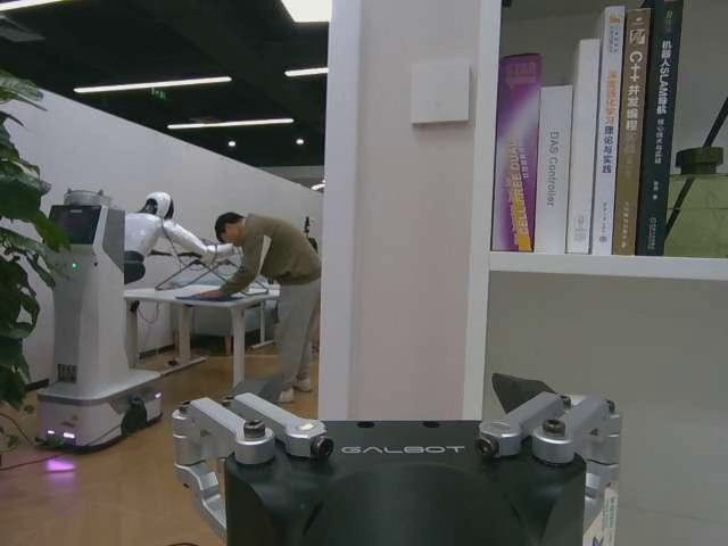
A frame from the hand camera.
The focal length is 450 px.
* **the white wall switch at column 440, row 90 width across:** 0.086 meters
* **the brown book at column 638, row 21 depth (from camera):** 0.421 meters
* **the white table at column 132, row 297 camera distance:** 3.055 meters
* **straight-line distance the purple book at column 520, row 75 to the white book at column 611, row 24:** 0.091 meters
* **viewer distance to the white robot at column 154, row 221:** 2.709 meters
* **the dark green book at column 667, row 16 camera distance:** 0.414 meters
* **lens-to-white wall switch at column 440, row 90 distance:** 0.664 meters
